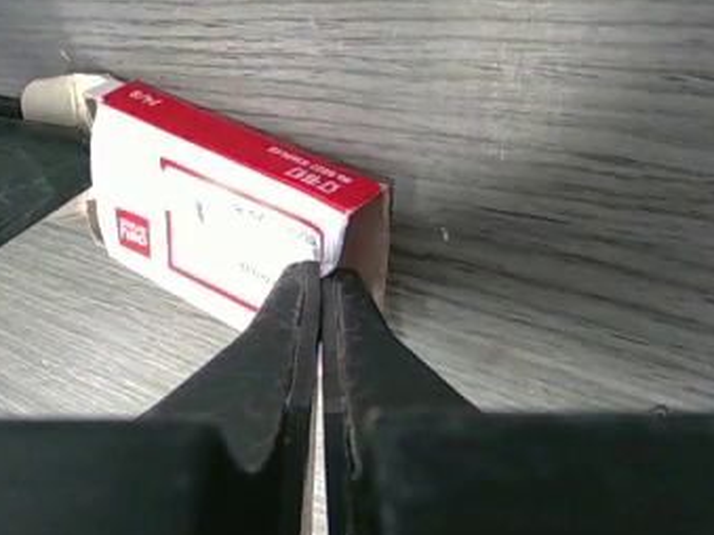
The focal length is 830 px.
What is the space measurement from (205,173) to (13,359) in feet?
0.52

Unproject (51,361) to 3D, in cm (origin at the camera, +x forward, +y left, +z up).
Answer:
(25.6, 9.4, -2.9)

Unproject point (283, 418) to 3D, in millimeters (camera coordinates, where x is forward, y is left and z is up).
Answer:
(82, 7, -14)

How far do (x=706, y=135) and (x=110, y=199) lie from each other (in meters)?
0.12

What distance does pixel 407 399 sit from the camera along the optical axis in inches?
3.49

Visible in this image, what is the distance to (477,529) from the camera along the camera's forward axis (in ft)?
0.11

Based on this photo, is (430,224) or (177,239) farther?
(177,239)

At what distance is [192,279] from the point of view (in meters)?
0.17

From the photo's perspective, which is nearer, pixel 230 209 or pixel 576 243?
pixel 576 243

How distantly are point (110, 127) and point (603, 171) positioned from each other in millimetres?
100

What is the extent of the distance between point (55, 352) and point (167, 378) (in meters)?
0.06

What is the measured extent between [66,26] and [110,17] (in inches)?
0.70

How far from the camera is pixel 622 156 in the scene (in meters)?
0.11

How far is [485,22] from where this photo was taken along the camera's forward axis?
0.12 metres

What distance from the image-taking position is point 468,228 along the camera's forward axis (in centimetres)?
13.5

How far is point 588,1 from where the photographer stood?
0.11 m

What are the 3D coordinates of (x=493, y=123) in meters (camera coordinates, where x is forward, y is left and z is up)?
(0.124, -0.021, 0.022)

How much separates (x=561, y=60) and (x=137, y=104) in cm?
9.0

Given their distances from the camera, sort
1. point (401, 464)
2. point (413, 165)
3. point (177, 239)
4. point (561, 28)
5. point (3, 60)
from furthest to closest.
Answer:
point (3, 60), point (177, 239), point (413, 165), point (561, 28), point (401, 464)

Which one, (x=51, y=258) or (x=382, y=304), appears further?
(x=51, y=258)

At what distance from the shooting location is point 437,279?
5.68 inches

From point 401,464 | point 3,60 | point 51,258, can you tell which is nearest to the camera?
point 401,464

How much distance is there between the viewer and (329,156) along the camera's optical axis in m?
0.15
